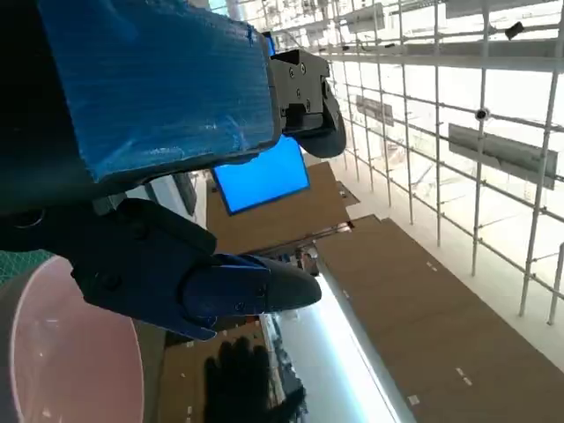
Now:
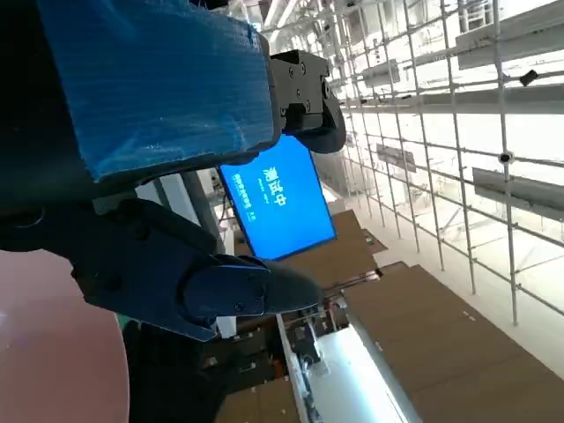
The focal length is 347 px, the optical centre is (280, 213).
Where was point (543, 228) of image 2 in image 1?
[508, 186]
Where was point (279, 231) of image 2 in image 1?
[253, 179]
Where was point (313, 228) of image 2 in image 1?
[287, 178]
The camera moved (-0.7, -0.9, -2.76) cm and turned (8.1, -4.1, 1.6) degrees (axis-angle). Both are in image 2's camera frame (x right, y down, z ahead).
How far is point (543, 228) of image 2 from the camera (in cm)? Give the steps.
In image 1: (508, 186)
Lens distortion: small
Without the rotation = (508, 186) rotated by (-8.1, 4.1, -1.6) degrees = (545, 228)
Parallax in x = 545 - 543 = 2 px, too small to triangulate
Depth ≈ 300.4 cm
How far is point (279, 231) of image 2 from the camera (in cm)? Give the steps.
In image 1: (253, 179)
Lens distortion: small
Without the rotation = (253, 179) rotated by (-8.1, 4.1, -1.6) degrees = (278, 229)
Parallax in y = 229 - 231 = -2 px, too small to triangulate
Depth ≈ 140.5 cm
